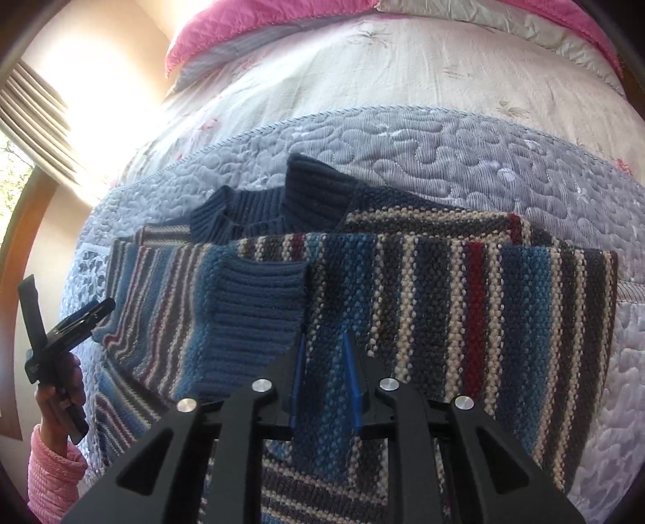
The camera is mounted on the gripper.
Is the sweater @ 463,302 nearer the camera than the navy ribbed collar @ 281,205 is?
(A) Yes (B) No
A
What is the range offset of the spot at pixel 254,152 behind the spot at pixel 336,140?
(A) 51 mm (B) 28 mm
A
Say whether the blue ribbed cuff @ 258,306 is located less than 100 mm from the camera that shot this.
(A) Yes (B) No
B
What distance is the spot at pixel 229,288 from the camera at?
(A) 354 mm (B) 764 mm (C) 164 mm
C
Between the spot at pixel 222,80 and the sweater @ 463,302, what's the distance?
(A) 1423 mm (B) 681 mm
B
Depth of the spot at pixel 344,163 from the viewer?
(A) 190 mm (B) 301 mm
A
